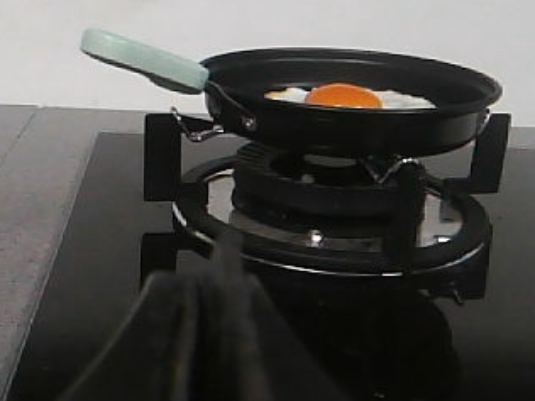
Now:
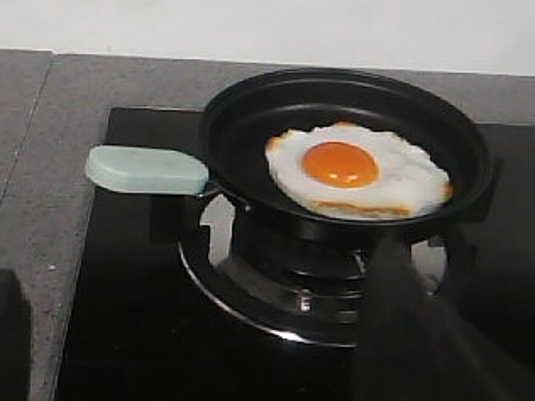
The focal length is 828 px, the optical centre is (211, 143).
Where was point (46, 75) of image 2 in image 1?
[31, 118]
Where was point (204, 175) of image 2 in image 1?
[204, 73]
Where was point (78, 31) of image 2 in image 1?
[65, 82]
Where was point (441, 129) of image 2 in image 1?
[443, 85]
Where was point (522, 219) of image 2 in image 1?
[534, 205]
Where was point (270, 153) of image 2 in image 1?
[272, 96]
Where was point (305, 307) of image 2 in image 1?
[316, 244]
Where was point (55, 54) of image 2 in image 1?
[40, 107]
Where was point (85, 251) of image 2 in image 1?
[73, 217]
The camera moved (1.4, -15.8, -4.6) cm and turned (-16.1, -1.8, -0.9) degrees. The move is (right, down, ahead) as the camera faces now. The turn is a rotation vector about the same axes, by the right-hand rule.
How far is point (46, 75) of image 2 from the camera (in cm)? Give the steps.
Match in image 1: (31, 118)
Lens distortion: small
Without the rotation = (31, 118) rotated by (16.1, 1.8, 0.9) degrees = (52, -125)
Shift in y = -125 − 75 = -200 px
Pixels from centre = -125 − 143 = -268 px
Depth = (focal length × move down − pixels from centre × move ahead) ÷ shift = (828 × (-15.8) − (-268) × (-4.6)) ÷ (-200) = (-13082.4 − 1232.8) ÷ (-200) = -14315.2 ÷ (-200) = 71.6 cm
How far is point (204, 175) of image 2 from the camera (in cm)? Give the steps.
Match in image 1: (204, 73)
Lens distortion: small
Without the rotation = (204, 73) rotated by (16.1, 1.8, 0.9) degrees = (234, -174)
Shift in y = -174 − 175 = -349 px
Pixels from centre = -174 − 143 = -317 px
Depth = (focal length × move down − pixels from centre × move ahead) ÷ shift = (828 × (-15.8) − (-317) × (-4.6)) ÷ (-349) = (-13082.4 − 1458.2) ÷ (-349) = -14540.6 ÷ (-349) = 41.7 cm
